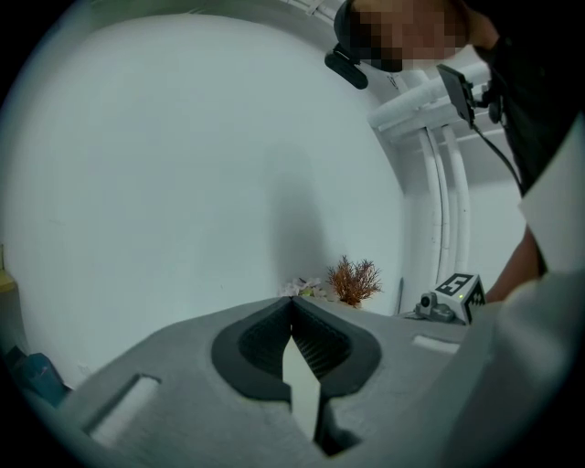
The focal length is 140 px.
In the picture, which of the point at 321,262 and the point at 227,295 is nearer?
the point at 227,295

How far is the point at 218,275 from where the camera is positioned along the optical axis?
15.20 inches

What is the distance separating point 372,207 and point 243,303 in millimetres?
823

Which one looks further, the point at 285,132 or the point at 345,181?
the point at 345,181

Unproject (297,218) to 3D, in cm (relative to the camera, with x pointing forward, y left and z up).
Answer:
(51.4, -1.9, 4.8)

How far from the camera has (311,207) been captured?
0.544 metres

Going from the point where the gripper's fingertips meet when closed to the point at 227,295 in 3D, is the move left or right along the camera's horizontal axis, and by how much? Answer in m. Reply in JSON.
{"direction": "left", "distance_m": 0.217}

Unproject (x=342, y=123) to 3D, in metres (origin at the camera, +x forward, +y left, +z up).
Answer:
(0.654, -0.288, 0.626)

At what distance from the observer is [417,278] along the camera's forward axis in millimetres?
898

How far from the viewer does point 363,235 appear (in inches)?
27.75

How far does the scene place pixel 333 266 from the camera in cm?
59.6

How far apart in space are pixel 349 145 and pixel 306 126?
29.0 centimetres

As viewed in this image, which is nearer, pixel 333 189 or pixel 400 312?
pixel 333 189

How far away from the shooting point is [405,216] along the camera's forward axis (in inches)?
40.17

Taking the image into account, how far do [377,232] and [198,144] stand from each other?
0.972 metres

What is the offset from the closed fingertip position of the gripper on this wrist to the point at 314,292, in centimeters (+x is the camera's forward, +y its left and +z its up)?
(31.1, -6.4, -14.2)

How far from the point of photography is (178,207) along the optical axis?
1.088 ft

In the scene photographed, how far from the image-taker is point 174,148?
312mm

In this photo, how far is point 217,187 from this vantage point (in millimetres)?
384

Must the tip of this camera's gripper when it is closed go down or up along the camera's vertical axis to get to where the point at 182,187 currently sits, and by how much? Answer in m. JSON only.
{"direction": "up", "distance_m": 0.183}

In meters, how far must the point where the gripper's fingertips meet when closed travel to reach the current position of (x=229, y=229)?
0.362

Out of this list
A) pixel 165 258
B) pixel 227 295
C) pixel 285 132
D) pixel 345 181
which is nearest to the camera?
pixel 165 258

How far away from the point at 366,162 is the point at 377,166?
0.143 m

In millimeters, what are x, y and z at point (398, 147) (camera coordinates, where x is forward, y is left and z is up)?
(1017, -1020, 814)

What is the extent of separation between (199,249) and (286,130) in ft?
1.804

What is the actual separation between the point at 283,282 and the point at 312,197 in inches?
13.74

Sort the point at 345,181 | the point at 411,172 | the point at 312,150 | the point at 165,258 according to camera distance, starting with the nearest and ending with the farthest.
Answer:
the point at 165,258 → the point at 312,150 → the point at 345,181 → the point at 411,172
